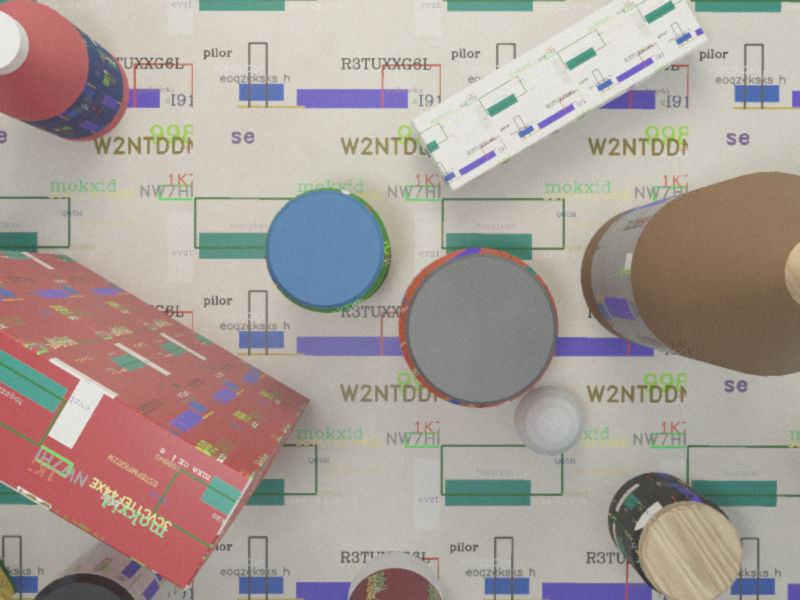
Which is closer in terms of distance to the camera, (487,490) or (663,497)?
(663,497)

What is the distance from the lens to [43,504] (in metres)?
0.435

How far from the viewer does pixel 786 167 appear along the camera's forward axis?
71.5cm

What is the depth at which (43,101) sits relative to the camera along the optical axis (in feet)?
1.963

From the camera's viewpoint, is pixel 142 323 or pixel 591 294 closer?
pixel 142 323

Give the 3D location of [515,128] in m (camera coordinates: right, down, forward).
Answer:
(0.069, -0.103, 0.677)

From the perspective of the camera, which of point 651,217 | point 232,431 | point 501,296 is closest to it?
point 232,431

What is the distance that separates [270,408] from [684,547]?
0.239 m

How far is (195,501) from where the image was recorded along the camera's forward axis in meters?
0.435

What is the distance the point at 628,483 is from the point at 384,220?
226 mm

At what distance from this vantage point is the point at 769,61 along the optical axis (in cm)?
71.3

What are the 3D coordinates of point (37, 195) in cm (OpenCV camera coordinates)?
(-23.0, -6.6, 71.5)

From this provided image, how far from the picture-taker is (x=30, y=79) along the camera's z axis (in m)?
0.583

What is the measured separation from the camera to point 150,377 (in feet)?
1.659

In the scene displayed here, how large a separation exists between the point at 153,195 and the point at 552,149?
25.5 cm

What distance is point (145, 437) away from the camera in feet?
1.424

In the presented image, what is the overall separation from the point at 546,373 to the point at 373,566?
0.532 feet

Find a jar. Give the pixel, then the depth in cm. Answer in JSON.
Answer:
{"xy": [327, 250], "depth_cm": 57.9}
